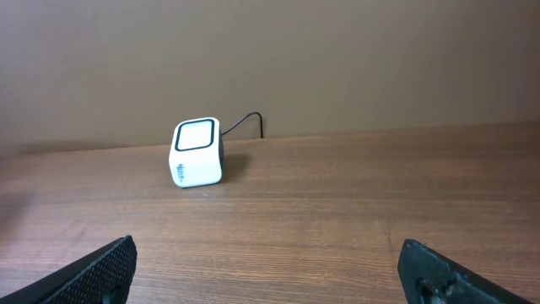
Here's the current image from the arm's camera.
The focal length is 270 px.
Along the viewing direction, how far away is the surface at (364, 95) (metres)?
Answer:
0.567
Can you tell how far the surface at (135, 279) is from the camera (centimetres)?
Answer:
32.4
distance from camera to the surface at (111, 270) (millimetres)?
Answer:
80
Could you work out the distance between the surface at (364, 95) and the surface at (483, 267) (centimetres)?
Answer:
37.3
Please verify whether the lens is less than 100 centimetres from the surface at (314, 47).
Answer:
yes
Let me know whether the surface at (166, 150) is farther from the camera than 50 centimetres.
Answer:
yes
